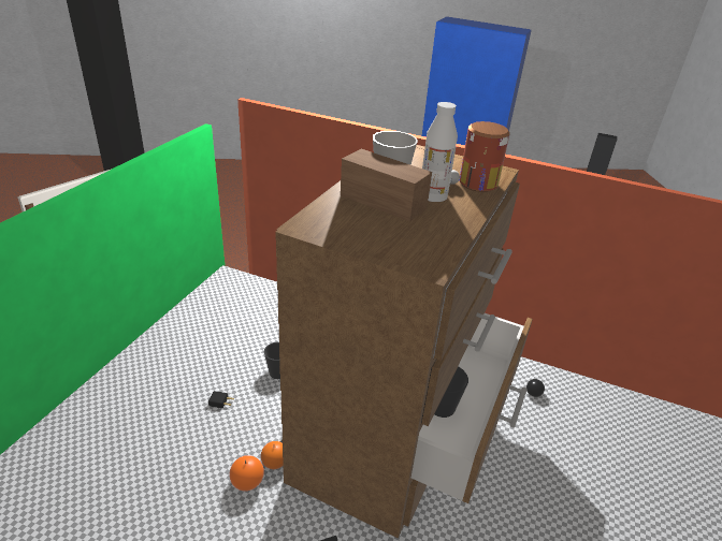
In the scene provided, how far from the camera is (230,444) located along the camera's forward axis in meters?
1.274

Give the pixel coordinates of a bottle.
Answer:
(441,151)

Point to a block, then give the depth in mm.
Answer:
(385, 184), 887 mm

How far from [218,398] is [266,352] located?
16.6cm

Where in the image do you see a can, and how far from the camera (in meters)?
(484, 156), 0.958 meters

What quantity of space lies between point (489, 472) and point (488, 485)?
35 mm

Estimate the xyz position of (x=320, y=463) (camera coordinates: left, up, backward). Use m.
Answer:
(0.080, -0.385, -1.098)

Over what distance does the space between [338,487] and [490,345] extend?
0.482 meters

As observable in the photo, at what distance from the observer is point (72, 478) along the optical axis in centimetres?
118.5

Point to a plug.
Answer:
(218, 399)

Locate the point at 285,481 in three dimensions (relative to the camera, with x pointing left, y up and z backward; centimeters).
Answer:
(16.3, -45.8, -119.4)

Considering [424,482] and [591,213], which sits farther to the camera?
[591,213]

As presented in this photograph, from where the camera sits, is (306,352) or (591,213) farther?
(591,213)

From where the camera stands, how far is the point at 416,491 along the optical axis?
3.458ft

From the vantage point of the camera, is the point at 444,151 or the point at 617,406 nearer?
the point at 444,151

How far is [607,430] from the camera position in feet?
4.481

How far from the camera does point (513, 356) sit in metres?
1.120

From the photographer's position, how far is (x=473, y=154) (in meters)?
0.967

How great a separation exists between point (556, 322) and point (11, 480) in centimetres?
145.8

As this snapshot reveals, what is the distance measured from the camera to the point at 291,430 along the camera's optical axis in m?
1.087

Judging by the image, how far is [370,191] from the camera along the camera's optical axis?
2.991 feet
